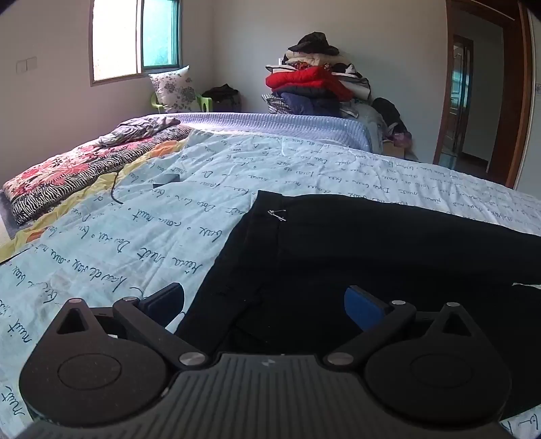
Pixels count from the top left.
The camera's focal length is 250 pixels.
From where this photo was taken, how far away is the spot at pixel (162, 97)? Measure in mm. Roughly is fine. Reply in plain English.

It's roughly 2011 mm from the lens.

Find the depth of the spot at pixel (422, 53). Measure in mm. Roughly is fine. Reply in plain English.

Around 1652 mm.

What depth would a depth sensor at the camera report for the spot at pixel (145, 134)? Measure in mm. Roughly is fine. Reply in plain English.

1004 mm from the camera.

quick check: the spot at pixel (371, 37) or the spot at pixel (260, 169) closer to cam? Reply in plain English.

The spot at pixel (260, 169) is closer to the camera.

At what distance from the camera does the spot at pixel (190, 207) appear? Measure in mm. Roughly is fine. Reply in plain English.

Depth: 403 mm.

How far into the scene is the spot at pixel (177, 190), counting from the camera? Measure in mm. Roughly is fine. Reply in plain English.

Depth: 442 mm.

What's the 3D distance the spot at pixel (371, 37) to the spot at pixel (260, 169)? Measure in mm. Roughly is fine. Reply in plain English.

Roughly 2367 mm.

